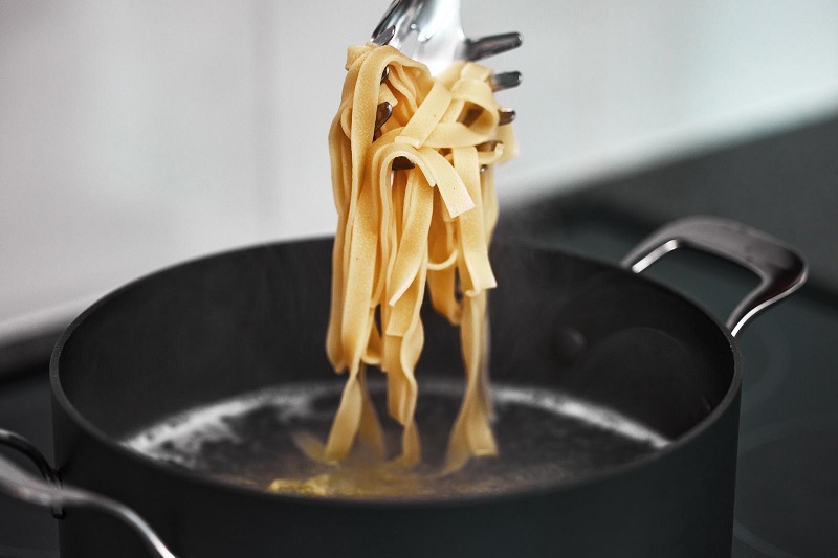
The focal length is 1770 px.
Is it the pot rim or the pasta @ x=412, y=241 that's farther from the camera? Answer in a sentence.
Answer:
Of the pot rim and the pasta @ x=412, y=241, the more remote from the camera is the pasta.
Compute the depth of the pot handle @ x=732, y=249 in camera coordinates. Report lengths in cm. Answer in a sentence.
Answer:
Relative to the camera, the pot handle @ x=732, y=249 sits at a depth of 69.9 centimetres.
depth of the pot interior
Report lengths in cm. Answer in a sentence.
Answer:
From the lens, the pot interior is about 74.8 centimetres away.
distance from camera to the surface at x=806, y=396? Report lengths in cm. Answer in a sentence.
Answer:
The estimated depth of the surface at x=806, y=396 from the camera is 79.6 centimetres.
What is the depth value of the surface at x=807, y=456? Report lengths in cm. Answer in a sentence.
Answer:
The camera depth at the surface at x=807, y=456 is 75.1 centimetres.
